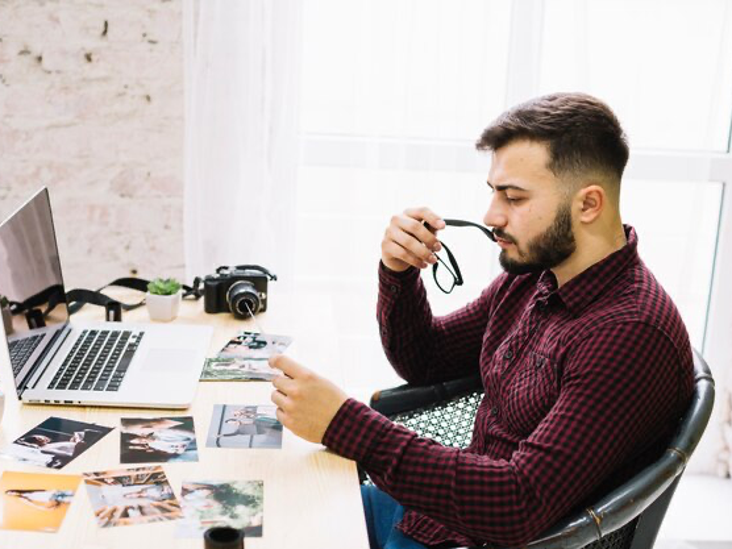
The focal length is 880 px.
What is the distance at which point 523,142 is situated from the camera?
57.3 inches

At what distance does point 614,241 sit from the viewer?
147 centimetres

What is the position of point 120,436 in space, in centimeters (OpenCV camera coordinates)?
(-39, 26, 139)

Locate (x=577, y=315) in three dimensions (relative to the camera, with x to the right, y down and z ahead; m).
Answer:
(0.35, 0.07, 1.44)

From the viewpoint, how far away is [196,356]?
1731 mm

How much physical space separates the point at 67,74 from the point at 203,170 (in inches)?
18.1

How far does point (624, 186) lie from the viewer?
8.98 feet

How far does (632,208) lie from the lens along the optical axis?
8.96 ft

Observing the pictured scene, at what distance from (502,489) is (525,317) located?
0.42 meters

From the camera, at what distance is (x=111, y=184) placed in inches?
100

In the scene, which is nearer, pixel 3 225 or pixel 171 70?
pixel 3 225

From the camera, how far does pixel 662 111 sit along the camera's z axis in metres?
2.65

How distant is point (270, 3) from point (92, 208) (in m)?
0.78

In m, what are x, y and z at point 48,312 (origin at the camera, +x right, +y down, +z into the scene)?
(-0.62, 0.07, 1.71)

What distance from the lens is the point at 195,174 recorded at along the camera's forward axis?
2.48 metres

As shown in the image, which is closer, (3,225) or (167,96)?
(3,225)

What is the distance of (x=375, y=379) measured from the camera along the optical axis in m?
2.79

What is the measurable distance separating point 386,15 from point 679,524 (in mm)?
1742

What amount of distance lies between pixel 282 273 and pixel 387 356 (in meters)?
0.82

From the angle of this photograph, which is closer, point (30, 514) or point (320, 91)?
point (30, 514)

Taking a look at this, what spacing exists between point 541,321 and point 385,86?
1.20 meters

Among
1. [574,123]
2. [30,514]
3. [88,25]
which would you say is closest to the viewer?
[30,514]

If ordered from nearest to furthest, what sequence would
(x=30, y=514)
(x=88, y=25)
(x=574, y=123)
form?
(x=30, y=514) < (x=574, y=123) < (x=88, y=25)
